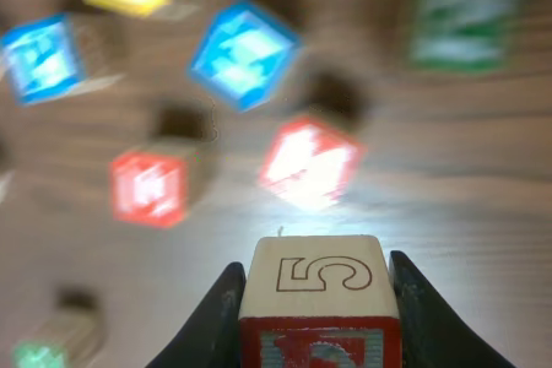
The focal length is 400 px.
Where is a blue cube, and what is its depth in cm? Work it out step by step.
Pixel: (41, 54)
Endpoints: (31, 24), (56, 97)
Span in the image = √((56 − 31)² + (97 − 24)²) = 77 px
Physical span ≈ 3.2 cm
Depth = focal length × physical span ÷ span in the image = 400 × 3.2 ÷ 77 = 16.6 cm
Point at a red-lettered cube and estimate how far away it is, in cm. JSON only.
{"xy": [315, 153], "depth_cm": 15.9}
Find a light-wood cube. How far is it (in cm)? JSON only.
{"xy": [61, 345], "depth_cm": 22.4}
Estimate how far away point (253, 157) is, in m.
0.198
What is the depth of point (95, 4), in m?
0.193
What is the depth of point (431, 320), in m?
0.064
